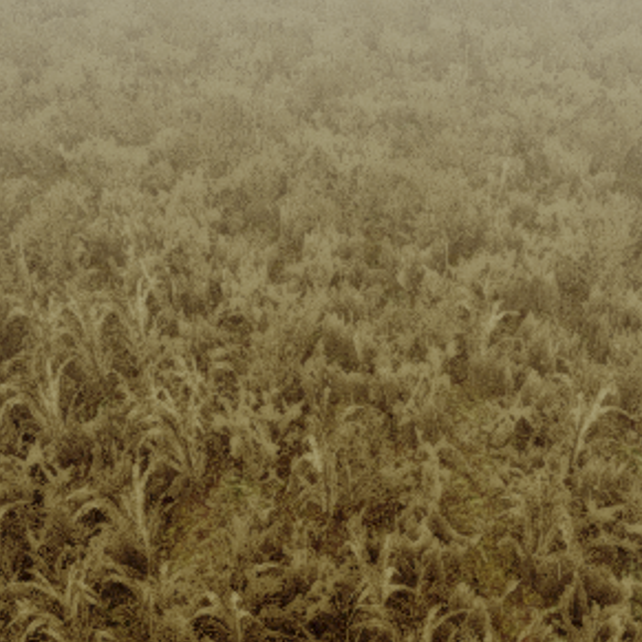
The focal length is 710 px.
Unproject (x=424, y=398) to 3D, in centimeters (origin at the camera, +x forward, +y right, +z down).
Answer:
(434, 64, 44)

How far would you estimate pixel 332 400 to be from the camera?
4.73 m

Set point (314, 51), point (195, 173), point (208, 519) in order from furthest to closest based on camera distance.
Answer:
1. point (314, 51)
2. point (195, 173)
3. point (208, 519)

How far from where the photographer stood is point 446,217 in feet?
17.8

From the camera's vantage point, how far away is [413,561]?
12.6 feet

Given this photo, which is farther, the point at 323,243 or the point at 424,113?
the point at 424,113

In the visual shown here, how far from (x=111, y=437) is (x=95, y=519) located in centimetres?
54

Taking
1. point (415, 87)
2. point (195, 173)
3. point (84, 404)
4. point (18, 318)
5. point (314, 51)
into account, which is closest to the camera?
point (84, 404)

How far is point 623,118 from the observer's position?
5961mm

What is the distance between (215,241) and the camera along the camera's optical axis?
569 centimetres

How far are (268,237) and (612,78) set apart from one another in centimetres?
446

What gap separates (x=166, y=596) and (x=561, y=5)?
939 centimetres

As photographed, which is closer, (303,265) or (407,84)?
(303,265)

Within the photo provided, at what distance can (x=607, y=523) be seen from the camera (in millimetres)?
3762

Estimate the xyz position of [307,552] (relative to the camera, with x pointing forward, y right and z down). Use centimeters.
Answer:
(368, -3, 107)

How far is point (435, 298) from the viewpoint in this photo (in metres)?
4.75

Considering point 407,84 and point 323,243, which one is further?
point 407,84

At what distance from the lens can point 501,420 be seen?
4.50m

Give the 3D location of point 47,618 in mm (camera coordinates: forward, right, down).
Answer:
(3324, -1084, 1169)

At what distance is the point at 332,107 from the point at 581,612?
517 centimetres

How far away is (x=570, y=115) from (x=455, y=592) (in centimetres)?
454

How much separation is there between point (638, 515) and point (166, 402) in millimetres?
2536

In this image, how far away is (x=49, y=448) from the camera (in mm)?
4191
